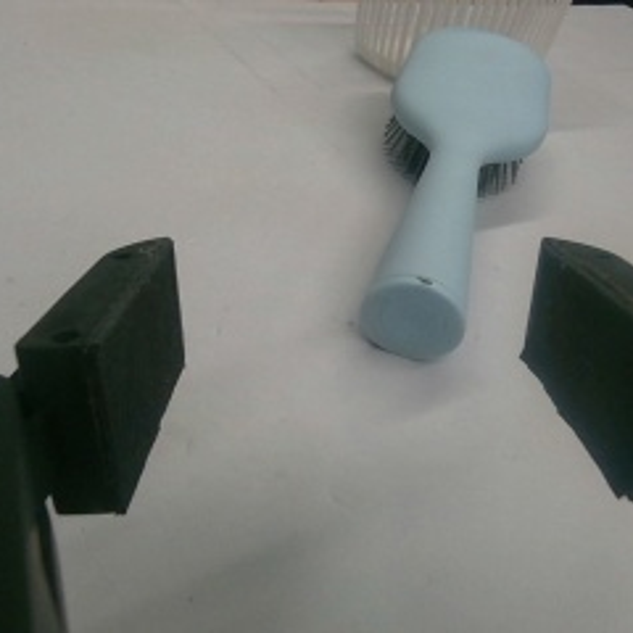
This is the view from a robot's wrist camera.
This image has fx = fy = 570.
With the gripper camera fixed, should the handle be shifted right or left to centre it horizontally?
left

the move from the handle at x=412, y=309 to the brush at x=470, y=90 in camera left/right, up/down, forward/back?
right: 39 millimetres, then up: 98 millimetres, then forward: 89 millimetres

